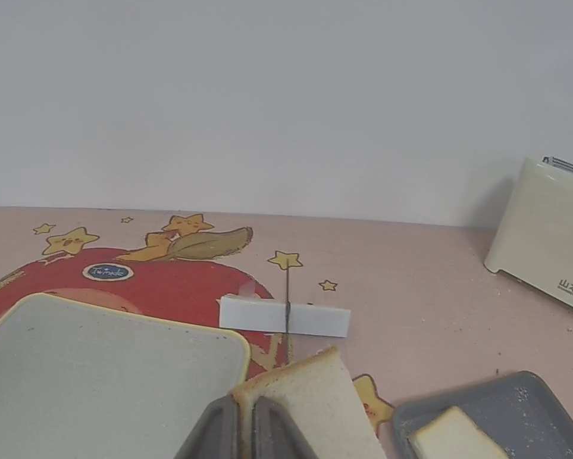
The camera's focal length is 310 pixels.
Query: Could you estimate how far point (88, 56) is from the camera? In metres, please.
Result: about 0.370 m
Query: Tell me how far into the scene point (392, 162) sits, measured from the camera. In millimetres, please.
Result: about 462 mm
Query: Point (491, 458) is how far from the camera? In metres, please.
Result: about 0.154 m
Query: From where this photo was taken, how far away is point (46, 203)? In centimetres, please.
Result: about 47.1 cm
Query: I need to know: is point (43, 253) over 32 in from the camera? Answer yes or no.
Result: no
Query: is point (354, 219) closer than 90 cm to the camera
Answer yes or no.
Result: yes
